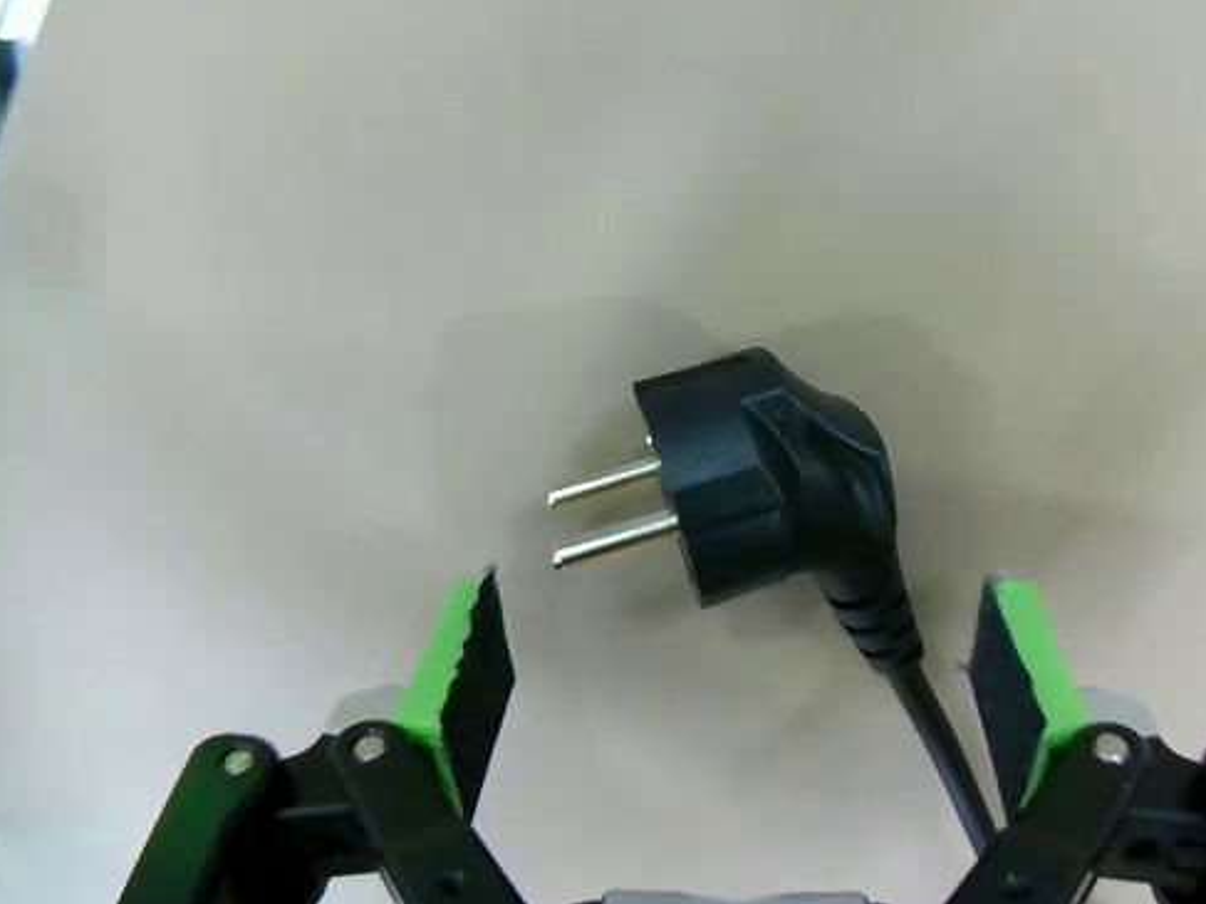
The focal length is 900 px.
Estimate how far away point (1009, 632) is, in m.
0.114
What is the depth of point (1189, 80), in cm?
13.0
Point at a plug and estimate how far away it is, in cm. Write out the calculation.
Location: (768, 466)
Edge pixels: (727, 598), (798, 376)
Apparent size = sqrt((798 - 727)^2 + (598 - 376)^2) = 233 px
Actual size: about 3.6 cm
Depth = focal length * actual size / apparent size = 900 * 3.6 / 233 = 13.9 cm
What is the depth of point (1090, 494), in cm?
15.3
